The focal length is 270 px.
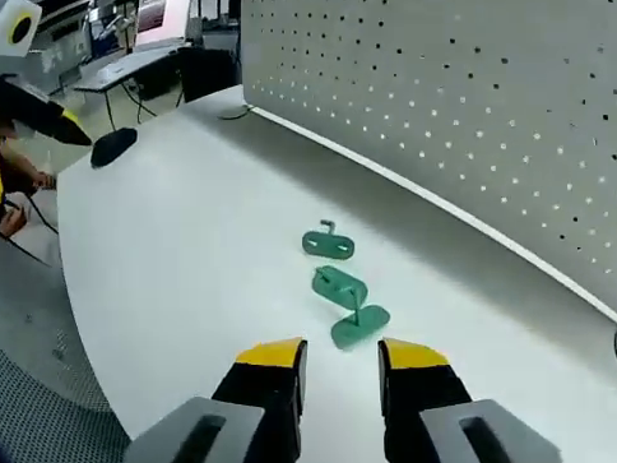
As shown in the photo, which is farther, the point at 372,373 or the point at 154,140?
the point at 154,140

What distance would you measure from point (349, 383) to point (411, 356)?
98mm

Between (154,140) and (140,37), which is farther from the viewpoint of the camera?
(140,37)

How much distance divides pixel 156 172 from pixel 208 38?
282.6cm

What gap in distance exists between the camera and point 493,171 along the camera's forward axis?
0.211 metres

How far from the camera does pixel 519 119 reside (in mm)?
165

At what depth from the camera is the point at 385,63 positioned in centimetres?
23.0

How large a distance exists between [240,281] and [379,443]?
16.4 cm

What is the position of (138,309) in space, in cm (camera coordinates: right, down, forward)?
(-15.0, 6.9, 19.5)

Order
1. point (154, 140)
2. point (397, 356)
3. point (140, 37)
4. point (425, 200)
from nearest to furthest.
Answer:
point (397, 356), point (425, 200), point (154, 140), point (140, 37)

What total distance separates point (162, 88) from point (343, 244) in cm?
373.9

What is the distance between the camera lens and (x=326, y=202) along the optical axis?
287 mm

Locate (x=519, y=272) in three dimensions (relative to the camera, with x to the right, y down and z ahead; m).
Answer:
(0.216, 0.047, 0.216)

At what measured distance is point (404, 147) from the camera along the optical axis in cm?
27.5

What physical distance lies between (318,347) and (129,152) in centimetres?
42.0

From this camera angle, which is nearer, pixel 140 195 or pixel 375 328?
pixel 375 328

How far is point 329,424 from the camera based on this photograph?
0.471ft

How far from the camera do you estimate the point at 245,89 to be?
0.429 metres

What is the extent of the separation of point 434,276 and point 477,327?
0.204 ft

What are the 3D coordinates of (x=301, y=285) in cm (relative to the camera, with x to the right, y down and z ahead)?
(-0.6, 4.4, 21.8)

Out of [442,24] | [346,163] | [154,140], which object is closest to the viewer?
[442,24]

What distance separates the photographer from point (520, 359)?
156mm

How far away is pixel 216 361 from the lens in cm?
17.2
